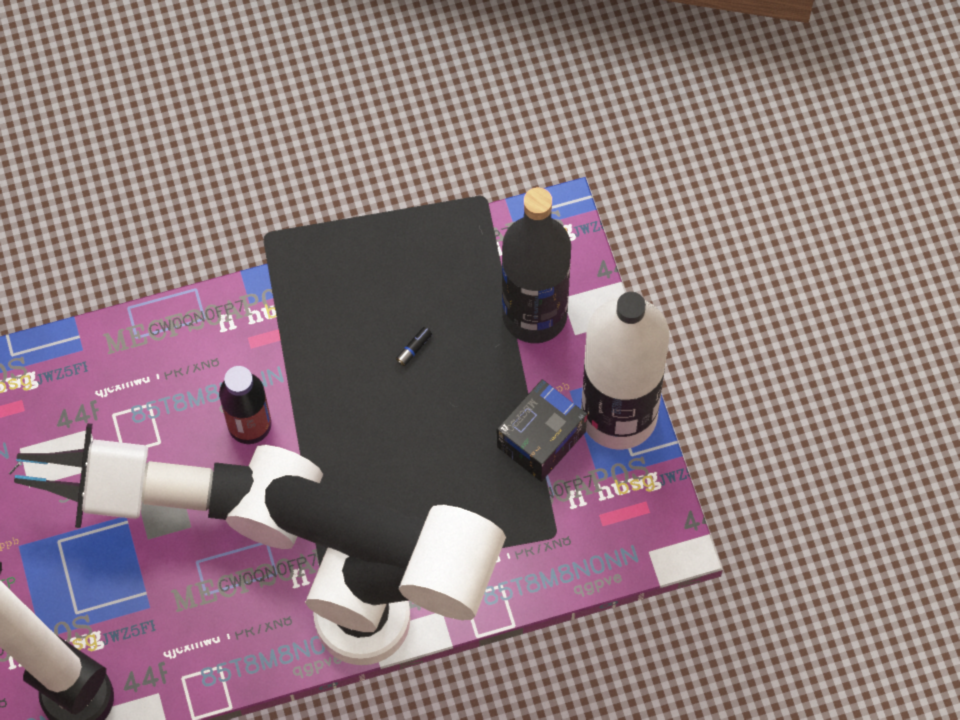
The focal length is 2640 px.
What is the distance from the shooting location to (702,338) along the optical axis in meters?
3.86

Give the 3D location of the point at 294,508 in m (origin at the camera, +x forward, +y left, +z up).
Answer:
(2.813, 0.197, -0.158)

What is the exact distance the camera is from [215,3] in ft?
13.37

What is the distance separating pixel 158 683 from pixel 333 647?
0.20 m

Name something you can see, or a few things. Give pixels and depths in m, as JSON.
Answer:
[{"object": "battery", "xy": [414, 346], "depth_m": 3.039}]

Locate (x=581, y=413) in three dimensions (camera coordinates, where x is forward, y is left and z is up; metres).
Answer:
(2.958, -0.114, -0.060)

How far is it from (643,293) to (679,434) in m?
0.23

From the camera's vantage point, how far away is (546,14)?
4.06 meters

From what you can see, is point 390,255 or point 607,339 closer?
point 607,339

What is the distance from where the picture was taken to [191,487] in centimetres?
287.6

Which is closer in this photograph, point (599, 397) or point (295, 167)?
point (599, 397)

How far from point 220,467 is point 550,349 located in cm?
42.1

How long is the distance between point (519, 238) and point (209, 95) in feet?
4.17

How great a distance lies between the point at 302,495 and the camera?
281.4 cm

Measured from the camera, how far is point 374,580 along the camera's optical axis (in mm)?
2692

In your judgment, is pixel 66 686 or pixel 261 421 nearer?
pixel 66 686

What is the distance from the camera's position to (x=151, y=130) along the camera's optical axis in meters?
3.99

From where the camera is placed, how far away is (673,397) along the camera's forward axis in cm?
382.1
